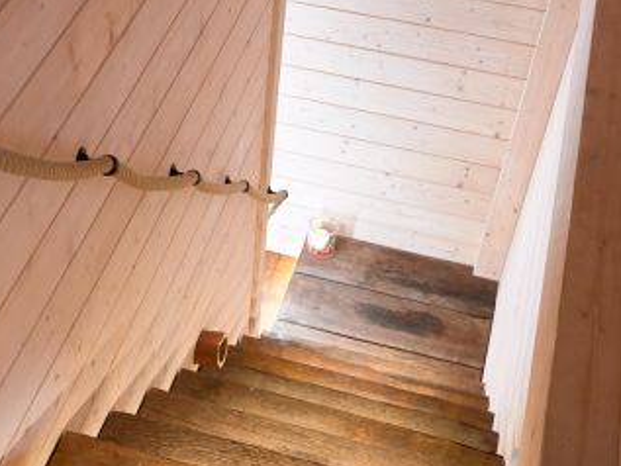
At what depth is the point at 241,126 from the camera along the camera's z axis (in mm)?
3107

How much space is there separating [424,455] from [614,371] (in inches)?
52.1

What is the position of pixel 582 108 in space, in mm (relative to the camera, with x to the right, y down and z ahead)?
(600, -275, 2129)

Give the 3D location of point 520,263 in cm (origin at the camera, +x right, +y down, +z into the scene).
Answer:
(89, 13, 406)

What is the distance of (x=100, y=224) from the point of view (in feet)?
6.49

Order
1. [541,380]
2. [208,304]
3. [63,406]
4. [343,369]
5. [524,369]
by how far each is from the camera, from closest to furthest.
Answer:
[541,380], [63,406], [524,369], [208,304], [343,369]

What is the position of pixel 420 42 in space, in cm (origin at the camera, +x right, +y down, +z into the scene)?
(49, -87, 430)

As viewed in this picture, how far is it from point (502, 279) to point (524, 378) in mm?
2355

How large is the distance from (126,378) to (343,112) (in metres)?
2.42

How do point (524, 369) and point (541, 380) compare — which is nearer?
point (541, 380)

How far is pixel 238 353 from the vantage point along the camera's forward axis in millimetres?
3876

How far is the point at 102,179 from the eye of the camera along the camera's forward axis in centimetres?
191

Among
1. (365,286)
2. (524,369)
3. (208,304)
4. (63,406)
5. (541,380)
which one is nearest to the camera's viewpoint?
(541,380)

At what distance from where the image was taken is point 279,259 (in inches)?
234

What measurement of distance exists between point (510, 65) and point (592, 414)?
3.05 m

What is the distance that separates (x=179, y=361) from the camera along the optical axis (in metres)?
3.36

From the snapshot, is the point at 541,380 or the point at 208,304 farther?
the point at 208,304

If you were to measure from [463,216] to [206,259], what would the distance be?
230cm

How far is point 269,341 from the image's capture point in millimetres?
4464

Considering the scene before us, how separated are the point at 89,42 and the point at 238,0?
101cm

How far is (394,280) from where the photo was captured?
537 cm

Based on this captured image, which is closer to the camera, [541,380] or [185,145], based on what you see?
[541,380]

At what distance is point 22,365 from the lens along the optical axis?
1760 millimetres
